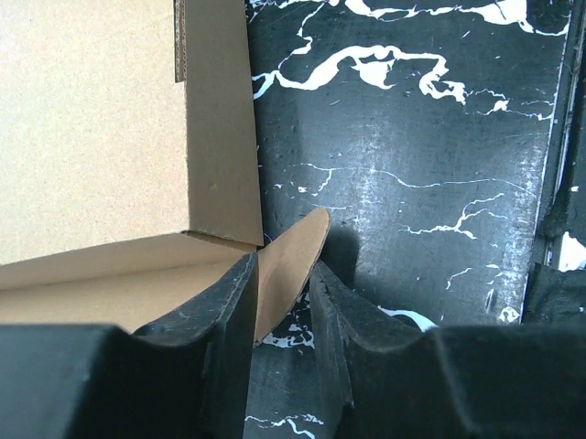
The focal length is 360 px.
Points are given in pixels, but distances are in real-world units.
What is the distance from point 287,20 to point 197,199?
131 millimetres

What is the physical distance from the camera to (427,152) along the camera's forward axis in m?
0.17

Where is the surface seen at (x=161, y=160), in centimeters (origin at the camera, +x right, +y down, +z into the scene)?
(-4.8, -2.4, 13.8)

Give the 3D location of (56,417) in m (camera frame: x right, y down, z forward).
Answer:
(-0.019, 0.016, 0.029)

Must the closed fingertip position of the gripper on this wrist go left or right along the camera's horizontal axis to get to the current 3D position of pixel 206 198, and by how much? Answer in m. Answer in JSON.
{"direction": "left", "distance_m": 0.030}

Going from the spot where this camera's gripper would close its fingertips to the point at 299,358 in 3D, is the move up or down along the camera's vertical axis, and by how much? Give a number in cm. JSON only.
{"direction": "down", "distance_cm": 4.6}

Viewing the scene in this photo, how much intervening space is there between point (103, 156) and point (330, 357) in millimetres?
127

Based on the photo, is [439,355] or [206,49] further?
[206,49]

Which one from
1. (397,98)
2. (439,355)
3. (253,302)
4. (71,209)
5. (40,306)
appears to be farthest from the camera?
(40,306)

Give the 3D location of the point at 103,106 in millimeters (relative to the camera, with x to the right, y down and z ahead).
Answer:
(-80, -50, 156)

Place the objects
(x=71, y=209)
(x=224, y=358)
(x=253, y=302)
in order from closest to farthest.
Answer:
1. (x=224, y=358)
2. (x=253, y=302)
3. (x=71, y=209)

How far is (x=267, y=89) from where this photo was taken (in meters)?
0.20

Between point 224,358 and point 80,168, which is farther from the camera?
point 80,168

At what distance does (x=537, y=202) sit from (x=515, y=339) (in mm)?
142

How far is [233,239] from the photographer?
158 mm

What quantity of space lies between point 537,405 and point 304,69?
0.635ft

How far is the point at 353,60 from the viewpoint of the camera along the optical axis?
0.19 metres

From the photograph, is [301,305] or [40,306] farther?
[40,306]

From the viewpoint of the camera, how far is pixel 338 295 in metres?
0.10

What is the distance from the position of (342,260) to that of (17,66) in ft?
0.64

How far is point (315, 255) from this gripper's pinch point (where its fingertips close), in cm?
1.5

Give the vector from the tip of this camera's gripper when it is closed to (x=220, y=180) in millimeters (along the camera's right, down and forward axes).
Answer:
(-27, -37, 6)

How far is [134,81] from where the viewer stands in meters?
0.15

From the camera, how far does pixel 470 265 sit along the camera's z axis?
152 mm

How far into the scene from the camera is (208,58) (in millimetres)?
163

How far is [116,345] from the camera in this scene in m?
0.04

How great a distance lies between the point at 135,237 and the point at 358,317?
0.09m
